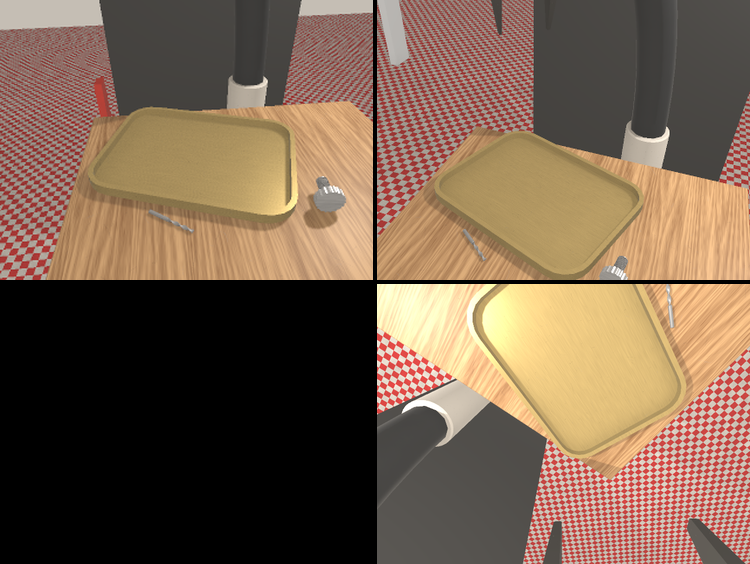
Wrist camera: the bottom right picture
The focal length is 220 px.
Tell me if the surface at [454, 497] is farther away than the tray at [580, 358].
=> Yes.
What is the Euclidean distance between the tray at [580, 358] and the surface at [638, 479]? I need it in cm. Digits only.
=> 142.7
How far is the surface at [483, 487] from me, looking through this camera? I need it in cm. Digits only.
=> 69.8
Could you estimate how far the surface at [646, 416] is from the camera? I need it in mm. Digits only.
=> 385
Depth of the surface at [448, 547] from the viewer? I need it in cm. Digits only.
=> 50.3
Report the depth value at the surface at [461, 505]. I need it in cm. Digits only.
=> 60.4
